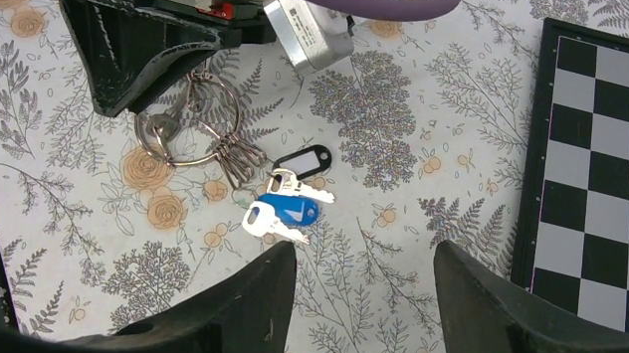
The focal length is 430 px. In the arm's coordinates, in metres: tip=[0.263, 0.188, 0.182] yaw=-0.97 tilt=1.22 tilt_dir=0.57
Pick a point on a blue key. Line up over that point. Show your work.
Blue key: pixel (284, 214)
Going straight down, the gripper lands at: (347, 302)
Offset right in the picture ≈ -0.048 m
Offset up in the picture ≈ 0.062 m
Picture right, in the arm's axes = (cos(yaw), sin(yaw)) = (cos(-0.97), sin(-0.97)) = (0.565, -0.825)
Picture up, in the arm's axes = (-sin(yaw), cos(yaw)) = (0.825, 0.565)
Move = offset right × picture right + offset up × picture up = -0.048 × (0.565, -0.825) + 0.062 × (0.825, 0.565) = (0.024, 0.075) m
Target = tip + move = (0.263, 0.188) + (0.024, 0.075) = (0.287, 0.263) m
Distance to move = √(0.024² + 0.075²) = 0.079 m
Already lined up (within 0.02 m)? 0.079 ≥ 0.02, so no
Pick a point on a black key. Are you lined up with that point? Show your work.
Black key: pixel (301, 164)
Going straight down, the gripper lands at: (347, 302)
Offset right in the picture ≈ -0.038 m
Offset up in the picture ≈ 0.107 m
Picture right, in the arm's axes = (cos(yaw), sin(yaw)) = (cos(-0.97), sin(-0.97)) = (0.565, -0.825)
Picture up, in the arm's axes = (-sin(yaw), cos(yaw)) = (0.825, 0.565)
Move = offset right × picture right + offset up × picture up = -0.038 × (0.565, -0.825) + 0.107 × (0.825, 0.565) = (0.067, 0.092) m
Target = tip + move = (0.263, 0.188) + (0.067, 0.092) = (0.330, 0.280) m
Distance to move = √(0.067² + 0.092²) = 0.114 m
Lined up (within 0.02 m)? 0.114 ≥ 0.02, so no
